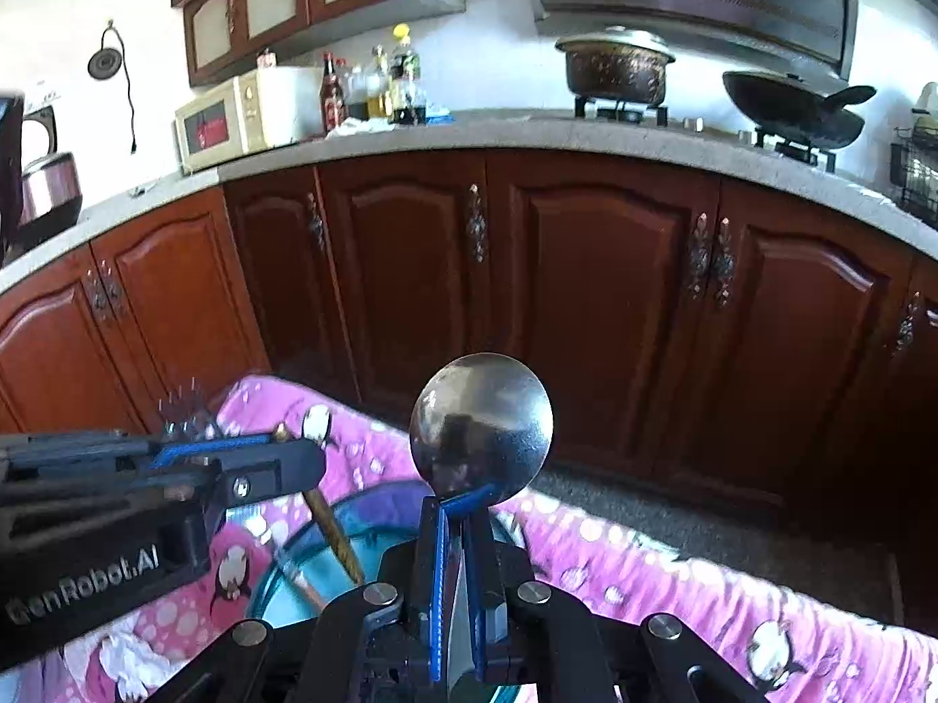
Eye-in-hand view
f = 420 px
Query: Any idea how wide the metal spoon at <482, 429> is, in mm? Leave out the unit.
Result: 39
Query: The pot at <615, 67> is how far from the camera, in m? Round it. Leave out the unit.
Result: 0.55
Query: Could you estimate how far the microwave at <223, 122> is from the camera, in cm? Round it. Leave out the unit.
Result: 100
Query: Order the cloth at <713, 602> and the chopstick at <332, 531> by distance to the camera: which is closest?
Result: chopstick
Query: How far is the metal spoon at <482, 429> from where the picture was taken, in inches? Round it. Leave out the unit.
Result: 4
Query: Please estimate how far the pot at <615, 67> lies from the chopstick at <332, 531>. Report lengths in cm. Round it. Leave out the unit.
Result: 86
